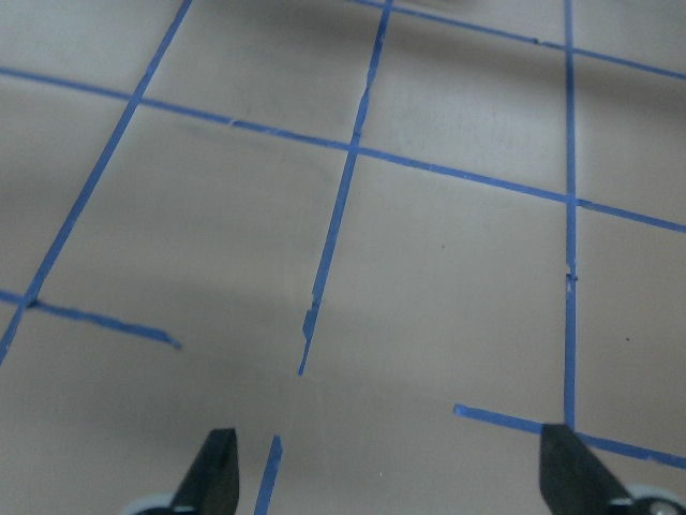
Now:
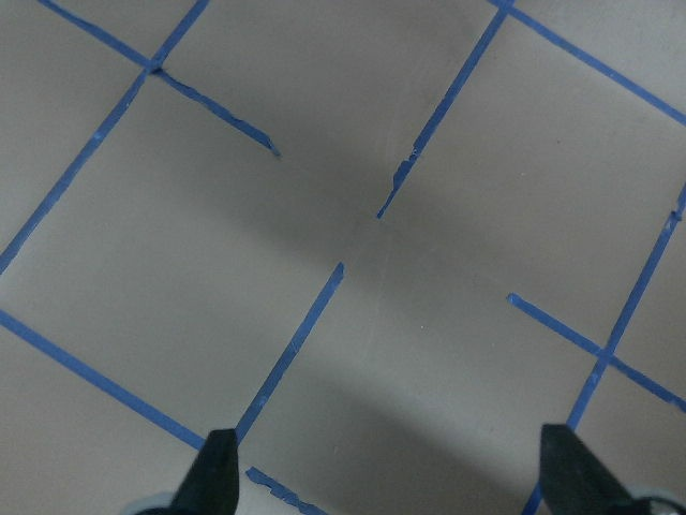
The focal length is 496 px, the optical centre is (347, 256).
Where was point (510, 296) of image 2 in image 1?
[456, 408]
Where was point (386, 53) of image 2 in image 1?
[260, 218]
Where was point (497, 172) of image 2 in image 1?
[399, 291]
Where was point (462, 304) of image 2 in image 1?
[412, 434]
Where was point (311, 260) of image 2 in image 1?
[243, 445]
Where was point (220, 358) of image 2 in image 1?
out of view
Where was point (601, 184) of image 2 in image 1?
[495, 271]
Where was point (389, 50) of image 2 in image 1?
[262, 215]
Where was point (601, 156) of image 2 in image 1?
[485, 246]
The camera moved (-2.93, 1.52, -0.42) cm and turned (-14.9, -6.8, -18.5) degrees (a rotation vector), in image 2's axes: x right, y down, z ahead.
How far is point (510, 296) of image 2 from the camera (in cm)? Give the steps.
In image 1: (456, 408)
Lens distortion: small
With the camera's turn undone = (456, 408) rotated by (14.9, 6.8, 18.5) degrees = (478, 314)
Shift in x = 478 - 510 = -32 px
Pixels from centre = 478 - 347 = 131 px
Depth = (focal length × move right - pixels from centre × move ahead) / shift = (496 × (-2.93) - 131 × (-0.42)) / (-32) = (-1453.28 - (-55.02)) / (-32) = -1398.26 / (-32) = 43.7 cm
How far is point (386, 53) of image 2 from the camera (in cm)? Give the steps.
In image 1: (260, 218)
Lens distortion: small
With the camera's turn undone = (260, 218) rotated by (14.9, 6.8, 18.5) degrees = (354, 68)
Shift in x = 354 - 386 = -32 px
Pixels from centre = 354 - 347 = 7 px
Depth = (focal length × move right - pixels from centre × move ahead) / shift = (496 × (-2.93) - 7 × (-0.42)) / (-32) = (-1453.28 - (-2.94)) / (-32) = -1450.34 / (-32) = 45.3 cm
